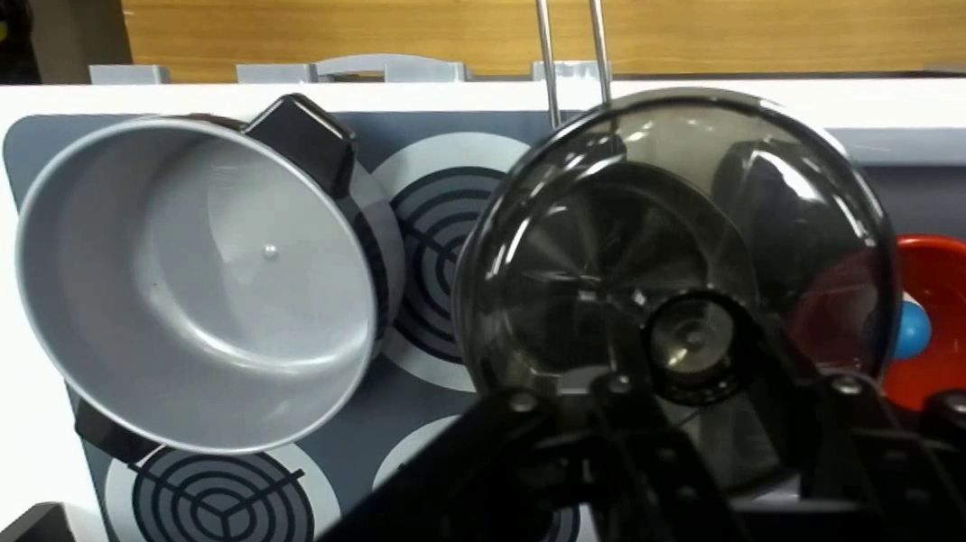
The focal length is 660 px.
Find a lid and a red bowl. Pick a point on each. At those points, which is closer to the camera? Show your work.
Lid: pixel (683, 195), depth ≈ 16.7 cm
Red bowl: pixel (957, 280), depth ≈ 30.7 cm
Depths: 16.7 < 30.7
Answer: lid
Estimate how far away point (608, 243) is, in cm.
17.0
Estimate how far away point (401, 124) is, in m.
0.26
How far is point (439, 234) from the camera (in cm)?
27.8
